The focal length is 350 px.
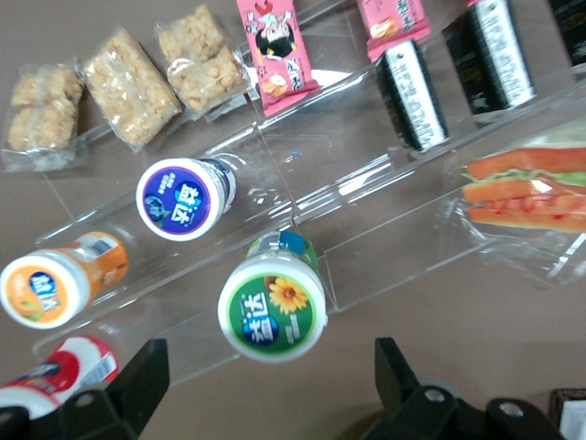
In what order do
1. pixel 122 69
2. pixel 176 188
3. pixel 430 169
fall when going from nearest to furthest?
pixel 176 188 → pixel 122 69 → pixel 430 169

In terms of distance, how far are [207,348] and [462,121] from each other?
0.382 meters

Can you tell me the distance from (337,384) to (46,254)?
1.155 feet

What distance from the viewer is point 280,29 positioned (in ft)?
1.011

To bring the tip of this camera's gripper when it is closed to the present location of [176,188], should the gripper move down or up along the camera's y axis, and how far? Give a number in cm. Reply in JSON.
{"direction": "up", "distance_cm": 7.4}

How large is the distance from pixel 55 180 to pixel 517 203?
1.495 feet

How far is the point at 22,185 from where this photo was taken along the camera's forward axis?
0.405 m

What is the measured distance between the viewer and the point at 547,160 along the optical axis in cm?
18.8

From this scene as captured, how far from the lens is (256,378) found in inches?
17.47

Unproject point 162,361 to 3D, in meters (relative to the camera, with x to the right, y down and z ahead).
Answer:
(-0.052, 0.054, 0.134)

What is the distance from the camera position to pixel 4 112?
0.390 m

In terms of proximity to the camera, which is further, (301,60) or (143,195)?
(301,60)

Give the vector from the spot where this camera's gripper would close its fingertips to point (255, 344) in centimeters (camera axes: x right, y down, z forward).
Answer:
(-1.1, 1.0, 2.5)

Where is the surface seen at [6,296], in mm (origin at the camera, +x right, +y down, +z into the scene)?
(-203, 53, 244)

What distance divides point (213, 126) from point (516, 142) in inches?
11.47

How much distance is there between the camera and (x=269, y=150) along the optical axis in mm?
392

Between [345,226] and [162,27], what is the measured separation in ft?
0.952

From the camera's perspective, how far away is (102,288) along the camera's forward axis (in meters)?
0.284

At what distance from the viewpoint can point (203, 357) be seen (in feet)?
1.443

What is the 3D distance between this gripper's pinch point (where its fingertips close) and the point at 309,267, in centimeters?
4.6

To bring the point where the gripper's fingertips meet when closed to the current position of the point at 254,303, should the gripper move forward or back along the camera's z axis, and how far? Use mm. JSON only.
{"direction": "forward", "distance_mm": 21}

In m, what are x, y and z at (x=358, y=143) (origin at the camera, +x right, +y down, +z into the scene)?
(0.068, -0.085, 0.389)

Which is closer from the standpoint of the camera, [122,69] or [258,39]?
[258,39]

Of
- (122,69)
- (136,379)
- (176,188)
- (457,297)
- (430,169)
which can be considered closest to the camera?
(136,379)

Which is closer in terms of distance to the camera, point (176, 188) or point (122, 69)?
point (176, 188)

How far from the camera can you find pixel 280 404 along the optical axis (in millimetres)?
450

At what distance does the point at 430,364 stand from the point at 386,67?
359 millimetres
